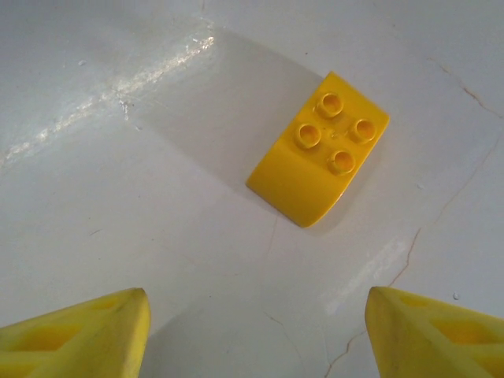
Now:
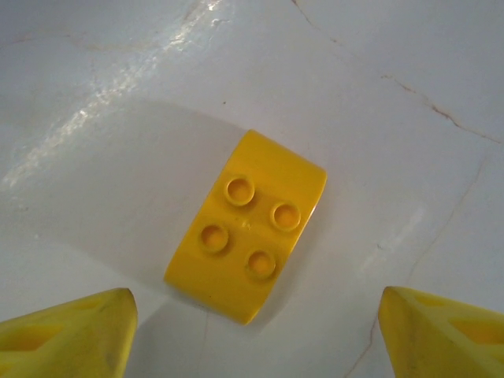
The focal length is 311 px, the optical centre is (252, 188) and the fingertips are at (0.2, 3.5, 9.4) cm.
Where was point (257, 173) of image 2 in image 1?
[343, 96]
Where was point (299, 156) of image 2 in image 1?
[369, 97]
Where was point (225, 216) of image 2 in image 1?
[316, 124]
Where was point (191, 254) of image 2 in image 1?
[283, 152]
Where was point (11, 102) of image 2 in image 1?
[132, 18]
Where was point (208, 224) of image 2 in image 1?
[305, 124]
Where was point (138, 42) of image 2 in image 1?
out of view
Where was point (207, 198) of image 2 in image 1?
[300, 112]
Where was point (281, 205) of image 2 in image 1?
[362, 120]
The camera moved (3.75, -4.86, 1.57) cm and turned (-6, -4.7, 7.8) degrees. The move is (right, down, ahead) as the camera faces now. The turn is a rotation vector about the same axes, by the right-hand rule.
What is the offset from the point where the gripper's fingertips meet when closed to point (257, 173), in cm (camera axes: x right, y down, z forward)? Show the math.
Match in image 1: (343, 96)
Lens distortion: small
Without the rotation = (343, 96) rotated by (6, 4.7, -7.8) degrees = (359, 42)
Disparity in y = 42 - 173 = -131 px
Pixels from centre = 42 - 188 = -146 px
Depth = (focal length * move down - pixels from centre * move ahead) / disparity = (311 * (-4.86) - (-146) * 1.57) / (-131) = (-1511.46 - (-229.22)) / (-131) = -1282.24 / (-131) = 9.8 cm
Right of the camera = (x - centre x) * depth / focal length = (257 - 252) * 9.8 / 311 = 0.2 cm
Down from the camera = (y - centre y) * depth / focal length = (173 - 188) * 9.8 / 311 = -0.5 cm
Offset = (right, down, depth) - fingertips = (0.2, -0.5, 9.8) - (0.2, 3.5, 9.4) = (0.0, -4.0, 0.4) cm
Between the fingers? no
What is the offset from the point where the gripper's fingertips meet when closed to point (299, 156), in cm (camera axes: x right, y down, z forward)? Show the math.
Match in image 1: (369, 97)
Lens distortion: small
Without the rotation = (369, 97) rotated by (6, 4.7, -7.8) degrees = (388, 38)
Disparity in y = 38 - 156 = -118 px
Pixels from centre = 38 - 188 = -150 px
Depth = (focal length * move down - pixels from centre * move ahead) / disparity = (311 * (-4.86) - (-150) * 1.57) / (-118) = (-1511.46 - (-235.5)) / (-118) = -1275.96 / (-118) = 10.8 cm
Right of the camera = (x - centre x) * depth / focal length = (299 - 252) * 10.8 / 311 = 1.6 cm
Down from the camera = (y - centre y) * depth / focal length = (156 - 188) * 10.8 / 311 = -1.1 cm
Offset = (right, down, depth) - fingertips = (1.6, -1.1, 10.8) - (0.2, 3.5, 9.4) = (1.4, -4.6, 1.4) cm
Between the fingers? no
